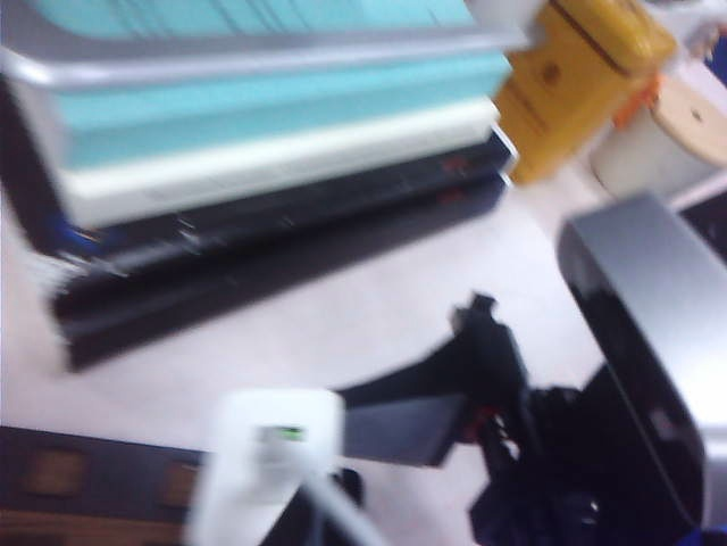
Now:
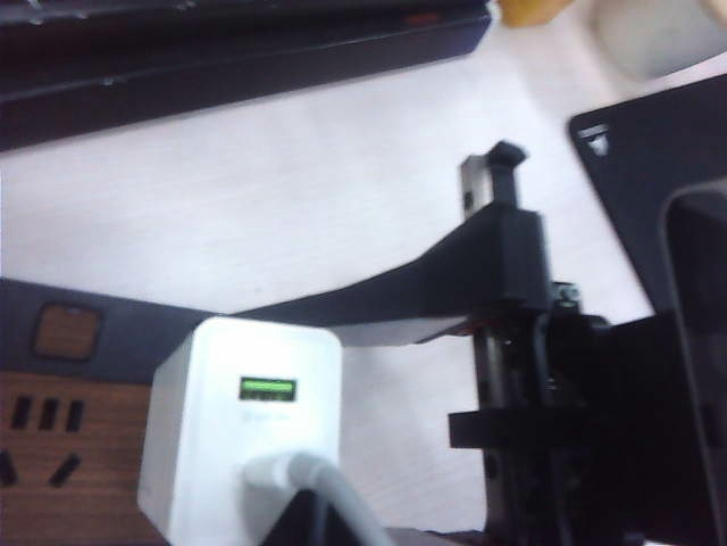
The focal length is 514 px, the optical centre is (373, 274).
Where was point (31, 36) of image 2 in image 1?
[191, 261]
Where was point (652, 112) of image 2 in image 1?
hidden
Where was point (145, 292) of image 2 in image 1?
hidden
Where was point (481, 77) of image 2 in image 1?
[504, 230]
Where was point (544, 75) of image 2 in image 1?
[558, 220]
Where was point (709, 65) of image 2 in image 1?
[705, 186]
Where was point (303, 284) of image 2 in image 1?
hidden
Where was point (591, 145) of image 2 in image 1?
hidden
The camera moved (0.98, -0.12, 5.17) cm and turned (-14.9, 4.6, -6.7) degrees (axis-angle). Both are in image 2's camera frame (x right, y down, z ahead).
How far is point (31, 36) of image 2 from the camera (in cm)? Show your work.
Match in image 1: (191, 261)
Lens distortion: small
Without the rotation = (191, 261) rotated by (14.9, -4.6, 6.7) degrees = (144, 95)
Parallax in x = 144 - 31 = 113 px
Pixels from centre = 144 - 373 = -229 px
Depth = (focal length * move right - pixels from centre * move ahead) / parallax = (514 * 0.98 - (-229) * 5.17) / 113 = (503.72 - (-1183.93)) / 113 = 1687.65 / 113 = 14.9 cm
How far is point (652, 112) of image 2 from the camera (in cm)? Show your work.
Match in image 1: hidden, so can't triangulate
Depth ~ 37.0 cm
